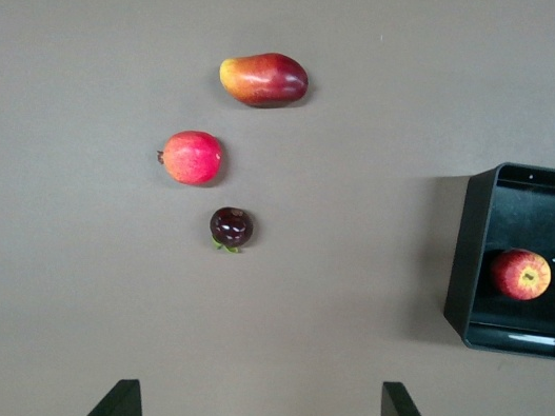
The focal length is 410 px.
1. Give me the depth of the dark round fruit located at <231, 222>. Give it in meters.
0.568 m.
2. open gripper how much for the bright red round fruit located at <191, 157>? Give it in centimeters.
7.6 cm.
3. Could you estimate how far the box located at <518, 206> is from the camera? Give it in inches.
23.8 in.
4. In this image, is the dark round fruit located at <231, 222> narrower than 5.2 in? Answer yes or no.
Yes.
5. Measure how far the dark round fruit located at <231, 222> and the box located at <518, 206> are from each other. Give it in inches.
16.8 in.
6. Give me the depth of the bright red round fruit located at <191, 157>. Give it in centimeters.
54.1 cm.
